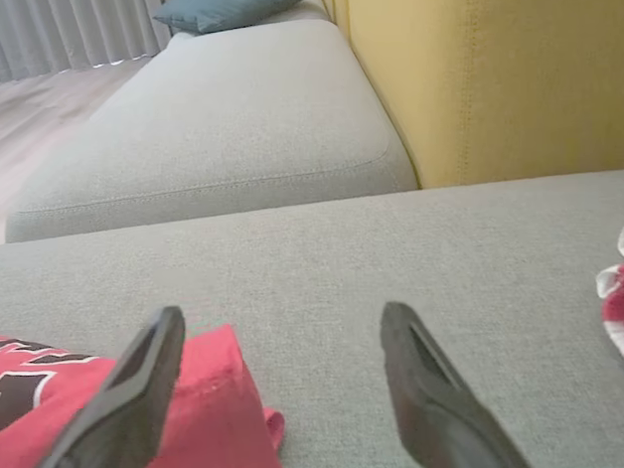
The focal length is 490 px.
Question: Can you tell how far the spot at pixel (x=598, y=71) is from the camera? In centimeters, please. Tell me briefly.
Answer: 48.8 centimeters or so.

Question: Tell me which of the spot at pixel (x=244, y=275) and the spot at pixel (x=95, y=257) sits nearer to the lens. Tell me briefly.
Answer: The spot at pixel (x=244, y=275) is the nearer one.

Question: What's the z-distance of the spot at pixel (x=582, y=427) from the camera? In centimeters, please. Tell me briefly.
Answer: That's 20.8 centimeters.

